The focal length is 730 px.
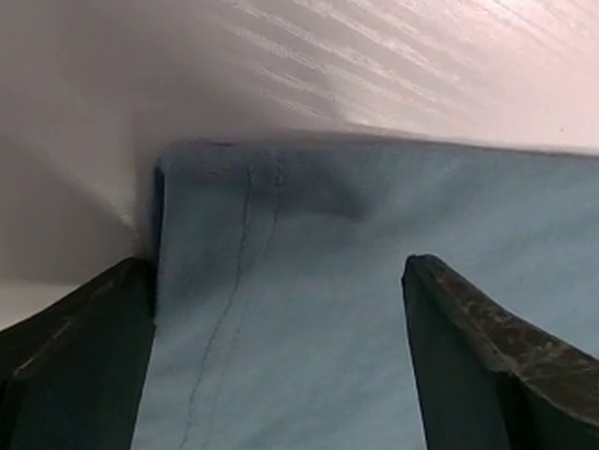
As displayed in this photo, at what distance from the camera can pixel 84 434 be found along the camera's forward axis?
0.11 metres

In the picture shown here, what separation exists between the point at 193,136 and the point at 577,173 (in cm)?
9.7

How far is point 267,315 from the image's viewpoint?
171 mm

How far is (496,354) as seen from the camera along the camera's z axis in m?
0.09

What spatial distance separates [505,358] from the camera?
8.9 cm

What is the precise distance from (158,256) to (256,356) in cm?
4.2

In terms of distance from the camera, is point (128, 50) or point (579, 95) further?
point (579, 95)

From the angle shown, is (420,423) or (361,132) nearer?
(361,132)

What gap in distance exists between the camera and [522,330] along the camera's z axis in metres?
0.10

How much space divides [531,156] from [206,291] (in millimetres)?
81

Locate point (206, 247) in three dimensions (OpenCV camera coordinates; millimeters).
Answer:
(-19, 5, 152)

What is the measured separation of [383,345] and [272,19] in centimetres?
9.8

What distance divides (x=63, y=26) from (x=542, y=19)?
0.307 ft

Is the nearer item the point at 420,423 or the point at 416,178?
the point at 416,178

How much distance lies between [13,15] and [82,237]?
0.150 feet

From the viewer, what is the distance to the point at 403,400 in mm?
211

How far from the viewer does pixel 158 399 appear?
176mm

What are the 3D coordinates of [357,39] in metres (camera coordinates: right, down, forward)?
(0.011, -0.035, 0.134)

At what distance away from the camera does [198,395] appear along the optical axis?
180mm

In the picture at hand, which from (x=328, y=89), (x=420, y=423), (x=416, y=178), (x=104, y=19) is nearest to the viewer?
(x=104, y=19)

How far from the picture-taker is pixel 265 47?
0.13 metres

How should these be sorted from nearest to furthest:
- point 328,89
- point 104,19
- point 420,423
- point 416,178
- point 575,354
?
1. point 575,354
2. point 104,19
3. point 328,89
4. point 416,178
5. point 420,423

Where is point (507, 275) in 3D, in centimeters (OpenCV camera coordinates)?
(5.5, 1.3, 19.2)
